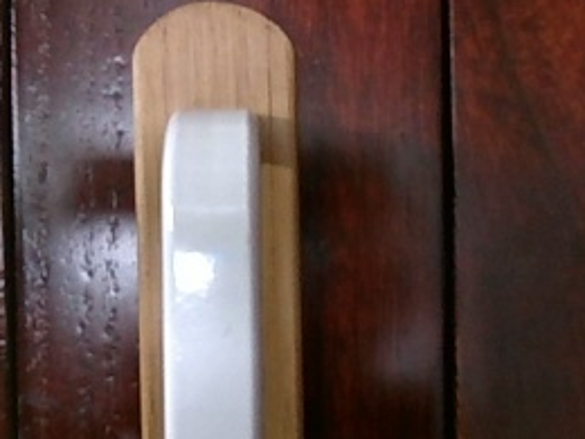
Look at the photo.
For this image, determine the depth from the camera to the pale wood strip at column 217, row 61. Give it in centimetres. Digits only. 16
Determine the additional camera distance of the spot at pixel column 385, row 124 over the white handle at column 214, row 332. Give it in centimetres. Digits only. 3
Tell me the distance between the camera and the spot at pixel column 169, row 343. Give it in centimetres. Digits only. 13
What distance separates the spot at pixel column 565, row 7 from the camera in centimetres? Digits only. 16
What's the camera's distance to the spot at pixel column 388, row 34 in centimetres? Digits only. 16
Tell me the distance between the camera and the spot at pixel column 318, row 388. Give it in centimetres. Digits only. 16
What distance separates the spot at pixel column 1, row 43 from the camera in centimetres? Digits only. 16
